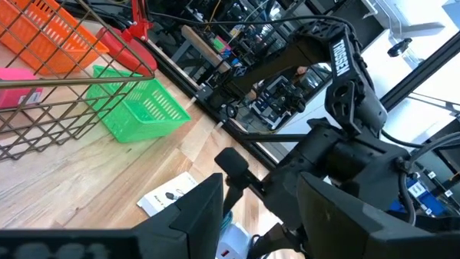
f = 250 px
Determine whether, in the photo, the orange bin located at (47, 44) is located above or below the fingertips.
above
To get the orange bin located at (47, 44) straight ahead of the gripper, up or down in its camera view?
up
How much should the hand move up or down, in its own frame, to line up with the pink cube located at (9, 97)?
up by 1.1 cm
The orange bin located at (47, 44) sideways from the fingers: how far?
left by 27.0 cm
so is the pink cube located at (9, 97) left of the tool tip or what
yes
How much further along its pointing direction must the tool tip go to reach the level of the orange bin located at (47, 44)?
25.6 cm
